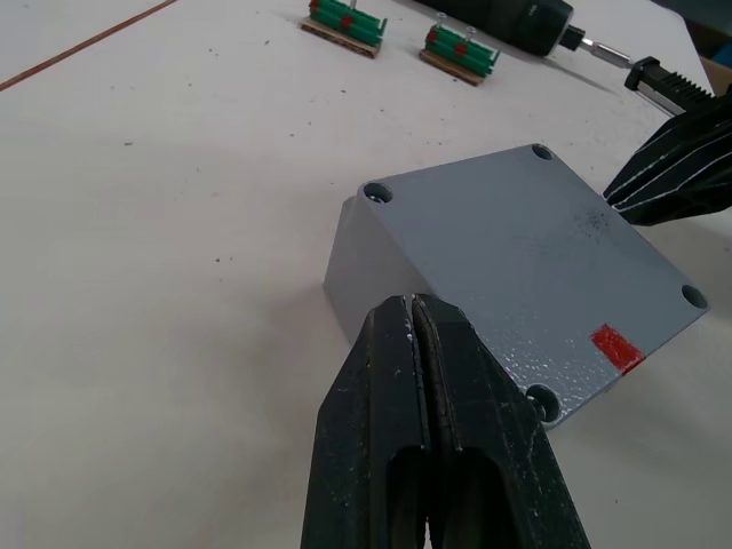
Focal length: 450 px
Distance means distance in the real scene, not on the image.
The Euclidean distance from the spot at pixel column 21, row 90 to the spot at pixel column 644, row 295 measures 23 centimetres.
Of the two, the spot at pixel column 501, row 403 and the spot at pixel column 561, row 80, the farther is the spot at pixel column 561, row 80.
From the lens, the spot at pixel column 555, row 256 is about 12 centimetres away.
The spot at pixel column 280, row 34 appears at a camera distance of 26 centimetres.
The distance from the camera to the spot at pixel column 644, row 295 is 12 centimetres.
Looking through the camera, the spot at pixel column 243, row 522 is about 11 centimetres away.
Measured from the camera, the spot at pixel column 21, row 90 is 18 centimetres away.
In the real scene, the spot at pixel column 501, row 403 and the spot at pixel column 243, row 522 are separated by 8 centimetres, point to point.
